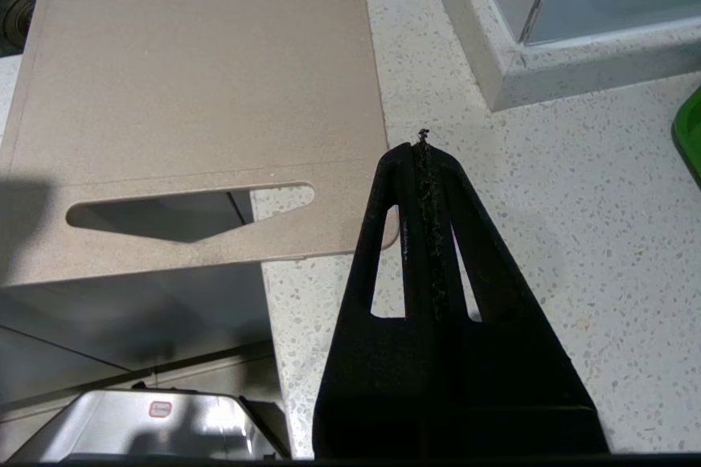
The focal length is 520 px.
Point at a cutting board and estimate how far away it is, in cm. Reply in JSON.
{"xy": [198, 64], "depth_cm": 36.5}
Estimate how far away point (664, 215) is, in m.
0.326
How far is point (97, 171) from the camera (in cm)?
32.7
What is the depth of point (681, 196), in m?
0.332
